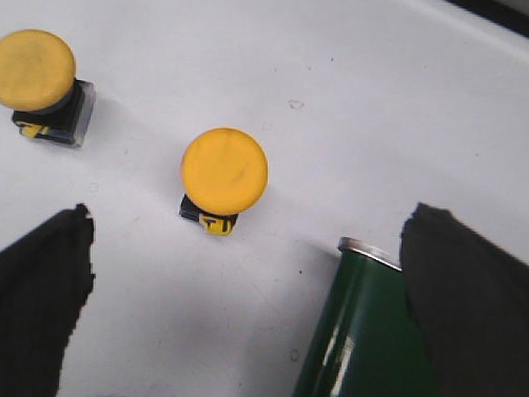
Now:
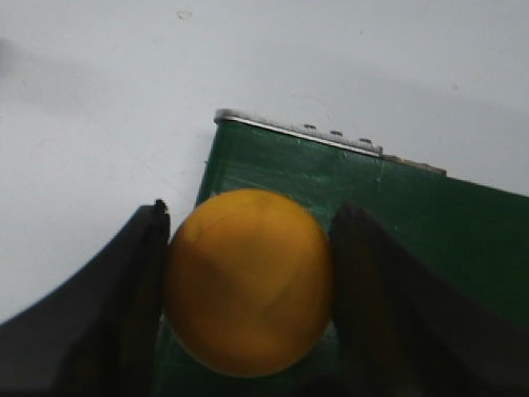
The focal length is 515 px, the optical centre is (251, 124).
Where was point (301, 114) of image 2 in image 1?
hidden
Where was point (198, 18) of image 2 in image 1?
[310, 110]
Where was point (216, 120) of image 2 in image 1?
[340, 247]
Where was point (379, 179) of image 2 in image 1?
hidden
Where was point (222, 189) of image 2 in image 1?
[346, 330]
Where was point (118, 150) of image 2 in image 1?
[211, 240]
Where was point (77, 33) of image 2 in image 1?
[186, 106]
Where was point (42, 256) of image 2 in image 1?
[116, 347]
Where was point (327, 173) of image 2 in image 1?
hidden
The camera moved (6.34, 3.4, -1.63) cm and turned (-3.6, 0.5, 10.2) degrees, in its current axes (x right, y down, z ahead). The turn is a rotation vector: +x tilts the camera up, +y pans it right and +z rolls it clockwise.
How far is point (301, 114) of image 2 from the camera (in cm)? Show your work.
In image 1: hidden, so can't triangulate
Depth ≈ 32.0 cm
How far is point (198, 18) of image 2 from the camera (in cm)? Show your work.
In image 1: (310, 110)
Lens distortion: small
Corrected for the turn = (310, 110) rotated by (3.6, -0.5, -10.2) degrees = (299, 68)
Parallax in x = 299 - 198 = 101 px
Pixels from centre = 299 - 251 = 48 px
Depth = (focal length * move right - pixels from centre * move ahead) / parallax = (515 * 6.34 - 48 * (-1.63)) / 101 = (3265.1 - (-78.24)) / 101 = 3343.34 / 101 = 33.1 cm
